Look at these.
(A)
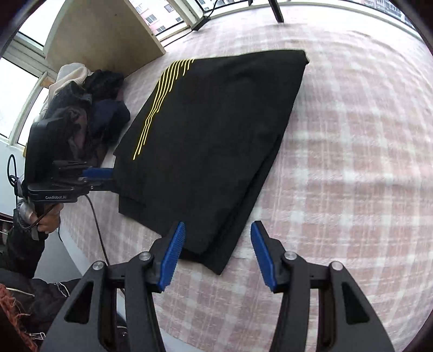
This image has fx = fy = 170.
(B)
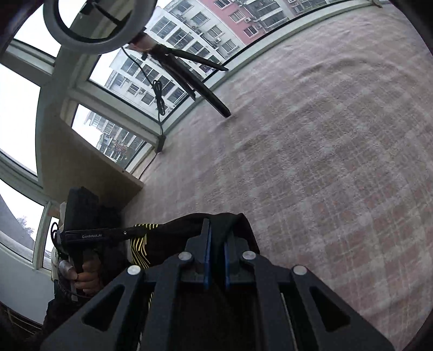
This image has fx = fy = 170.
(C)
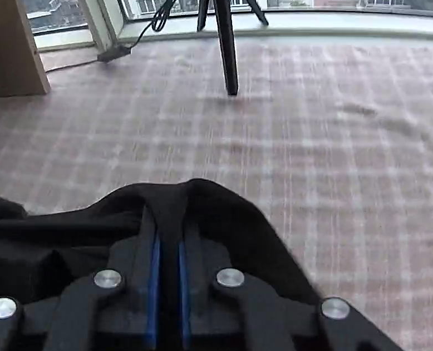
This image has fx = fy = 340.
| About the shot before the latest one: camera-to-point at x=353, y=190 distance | 11 centimetres. |
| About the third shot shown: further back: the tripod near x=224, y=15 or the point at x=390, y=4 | The point at x=390, y=4. |
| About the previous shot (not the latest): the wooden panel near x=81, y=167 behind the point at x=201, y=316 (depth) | 31 centimetres. |
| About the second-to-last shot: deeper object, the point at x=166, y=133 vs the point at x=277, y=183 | The point at x=166, y=133. |
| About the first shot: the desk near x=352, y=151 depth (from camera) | 12 centimetres. |
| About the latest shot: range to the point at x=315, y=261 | 30 centimetres. |
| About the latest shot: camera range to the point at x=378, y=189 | 33 centimetres. |
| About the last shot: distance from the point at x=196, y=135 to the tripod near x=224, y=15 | 15 centimetres. |
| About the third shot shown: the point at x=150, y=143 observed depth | 40 centimetres. |
